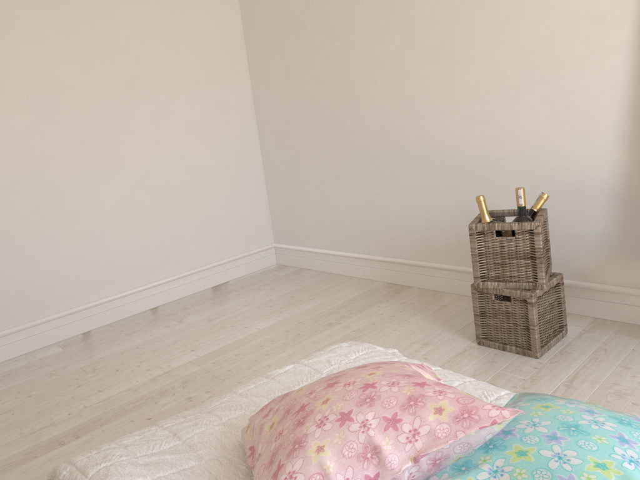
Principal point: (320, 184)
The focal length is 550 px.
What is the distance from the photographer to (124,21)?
11.0ft

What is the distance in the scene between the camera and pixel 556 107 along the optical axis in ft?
7.98

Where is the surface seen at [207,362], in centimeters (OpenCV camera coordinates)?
(-52, 82, 254)

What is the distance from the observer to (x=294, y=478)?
2.22 feet

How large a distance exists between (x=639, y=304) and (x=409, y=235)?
1212 millimetres

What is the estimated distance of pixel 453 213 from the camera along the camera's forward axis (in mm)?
2928

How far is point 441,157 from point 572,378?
4.22 ft

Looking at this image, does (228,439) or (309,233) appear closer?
(228,439)

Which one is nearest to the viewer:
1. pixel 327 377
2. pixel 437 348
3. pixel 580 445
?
pixel 580 445

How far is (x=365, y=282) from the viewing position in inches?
134

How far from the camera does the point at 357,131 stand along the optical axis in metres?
3.32

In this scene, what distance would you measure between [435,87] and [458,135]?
28 cm

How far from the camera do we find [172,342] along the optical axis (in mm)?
2849

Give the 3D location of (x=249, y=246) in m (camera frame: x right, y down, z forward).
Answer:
(-0.51, 0.45, 3.98)

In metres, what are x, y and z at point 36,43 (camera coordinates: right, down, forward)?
(-1.55, -0.77, 3.02)

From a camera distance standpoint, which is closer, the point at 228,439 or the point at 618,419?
the point at 618,419

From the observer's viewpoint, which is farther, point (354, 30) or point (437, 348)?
point (354, 30)

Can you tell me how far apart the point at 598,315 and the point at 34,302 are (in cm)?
285

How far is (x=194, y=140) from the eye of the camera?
145 inches

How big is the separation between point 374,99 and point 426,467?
265 cm

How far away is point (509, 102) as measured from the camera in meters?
2.59

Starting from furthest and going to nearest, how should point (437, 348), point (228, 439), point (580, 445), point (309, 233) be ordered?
point (309, 233) > point (437, 348) > point (228, 439) > point (580, 445)

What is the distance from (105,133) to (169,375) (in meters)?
1.54
